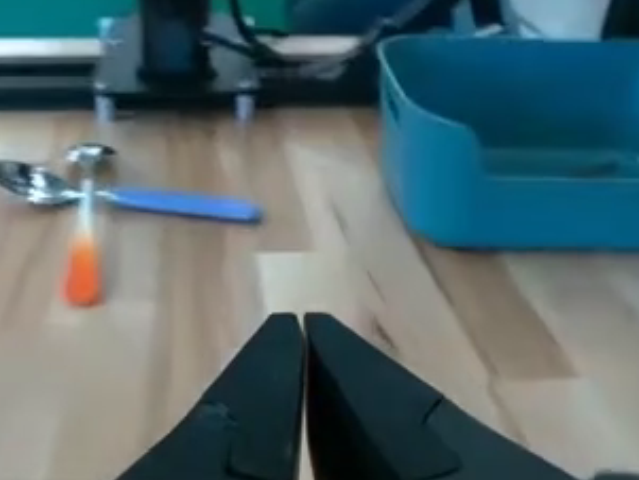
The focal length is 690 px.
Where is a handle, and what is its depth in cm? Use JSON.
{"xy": [156, 200], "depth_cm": 41.1}
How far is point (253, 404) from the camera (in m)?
0.072
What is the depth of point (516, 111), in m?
0.471
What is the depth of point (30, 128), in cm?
50.8
